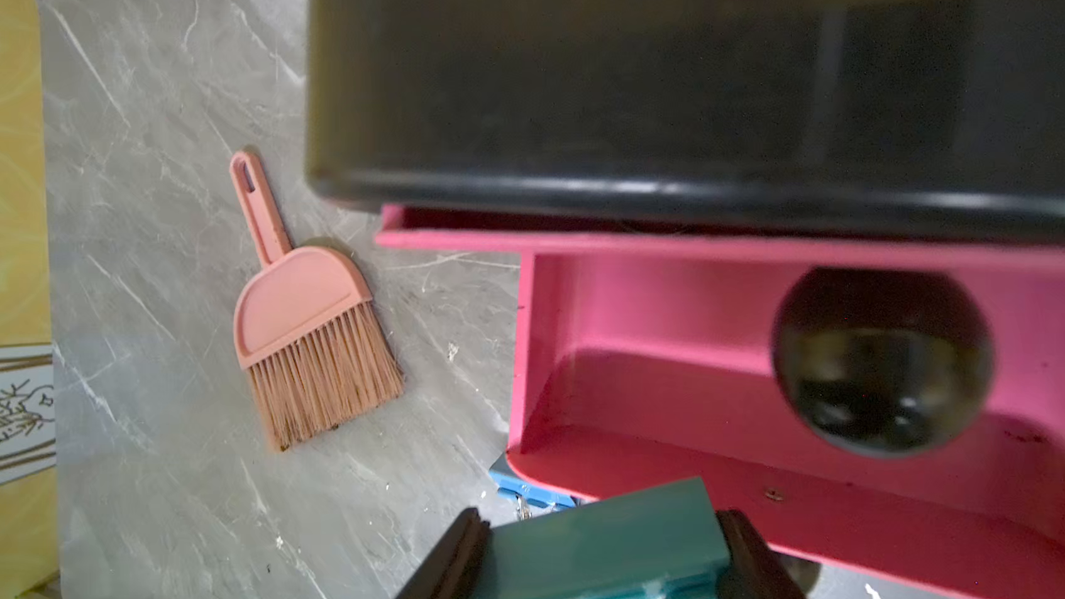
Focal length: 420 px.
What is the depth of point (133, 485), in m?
0.367
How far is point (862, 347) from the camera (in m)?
0.063
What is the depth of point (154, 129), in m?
0.334
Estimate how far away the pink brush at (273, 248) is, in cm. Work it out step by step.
Physical size ~ 19.7 cm
Opposite edges: (237, 152), (341, 423)
Size in pixels = sqrt((341 - 237)**2 + (423 - 152)**2) = 290 px
Distance = focal length * physical size / size in pixels = 420 * 19.7 / 290 = 28.5 cm
